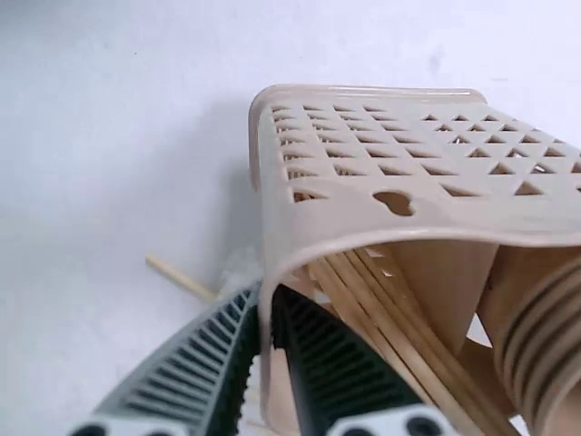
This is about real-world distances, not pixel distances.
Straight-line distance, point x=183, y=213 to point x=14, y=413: 0.160 m.
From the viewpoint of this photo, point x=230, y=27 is 0.264 m away.
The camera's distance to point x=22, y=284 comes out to 0.252 m.
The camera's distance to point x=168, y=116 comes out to 0.256 m.
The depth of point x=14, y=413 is 0.250 m.
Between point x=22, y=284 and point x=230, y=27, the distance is 0.205 m.
